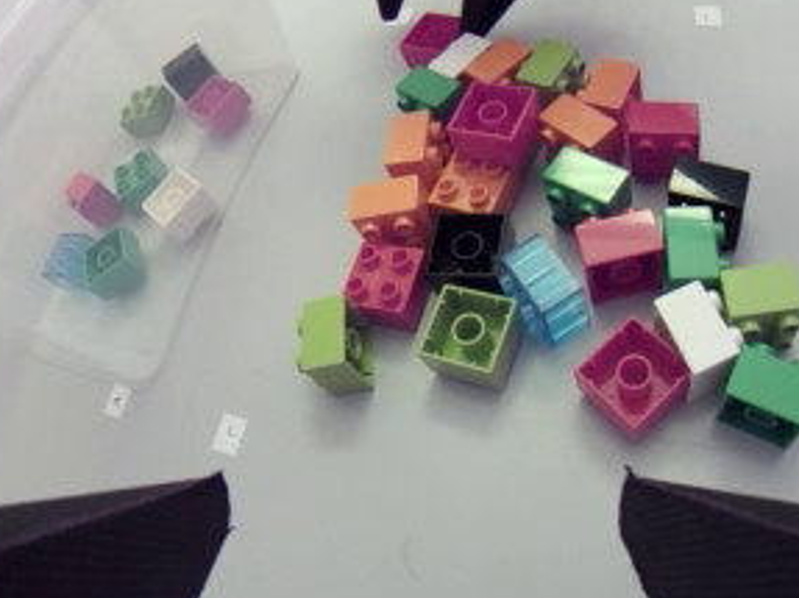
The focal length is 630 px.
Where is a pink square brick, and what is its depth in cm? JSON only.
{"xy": [382, 287], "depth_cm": 26.4}
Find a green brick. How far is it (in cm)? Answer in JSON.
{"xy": [469, 329], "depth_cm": 25.0}
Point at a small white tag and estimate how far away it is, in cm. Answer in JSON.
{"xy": [229, 435], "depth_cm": 28.5}
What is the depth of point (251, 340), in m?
0.304
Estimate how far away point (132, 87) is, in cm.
25.7
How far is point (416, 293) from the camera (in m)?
0.268
